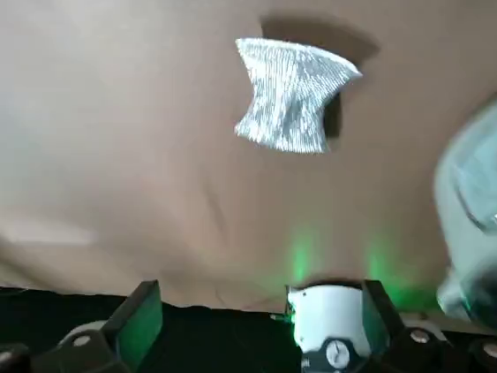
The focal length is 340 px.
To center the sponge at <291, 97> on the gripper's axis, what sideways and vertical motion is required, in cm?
1.5 cm to the right and 9.3 cm up
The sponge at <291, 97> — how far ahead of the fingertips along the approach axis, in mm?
131 mm
